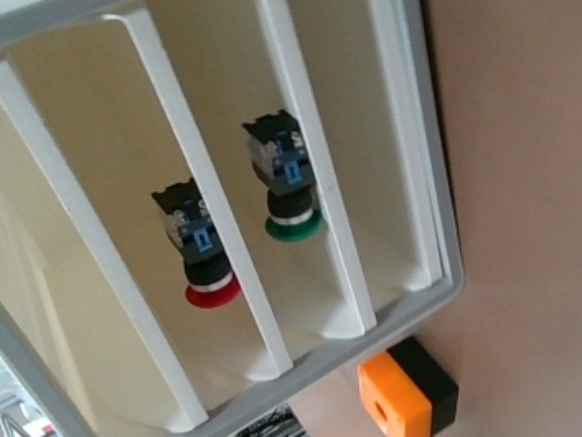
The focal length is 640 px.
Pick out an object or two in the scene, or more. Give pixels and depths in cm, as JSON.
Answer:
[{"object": "button", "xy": [197, 248], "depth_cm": 39.7}]

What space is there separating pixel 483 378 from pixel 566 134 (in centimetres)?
26.5

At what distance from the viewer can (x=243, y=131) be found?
41.2cm

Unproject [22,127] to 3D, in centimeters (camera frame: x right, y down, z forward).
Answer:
(-12.2, -4.1, 31.5)

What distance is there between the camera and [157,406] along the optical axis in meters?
0.445

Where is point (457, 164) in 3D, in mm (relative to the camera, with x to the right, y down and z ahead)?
(111, -36, 421)

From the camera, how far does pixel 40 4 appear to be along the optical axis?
0.972ft

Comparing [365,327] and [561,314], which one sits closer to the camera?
[561,314]

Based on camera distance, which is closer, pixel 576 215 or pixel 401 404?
pixel 576 215

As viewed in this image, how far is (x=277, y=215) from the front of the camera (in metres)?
0.420

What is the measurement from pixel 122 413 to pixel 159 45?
0.841 feet

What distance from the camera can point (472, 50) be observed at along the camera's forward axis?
360 millimetres

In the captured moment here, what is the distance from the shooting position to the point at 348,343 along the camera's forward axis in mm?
452

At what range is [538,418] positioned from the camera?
1.497 feet

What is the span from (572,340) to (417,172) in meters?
0.150

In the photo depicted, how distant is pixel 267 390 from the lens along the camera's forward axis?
44.0 cm

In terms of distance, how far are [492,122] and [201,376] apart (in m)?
0.252

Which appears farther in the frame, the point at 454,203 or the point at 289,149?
the point at 454,203
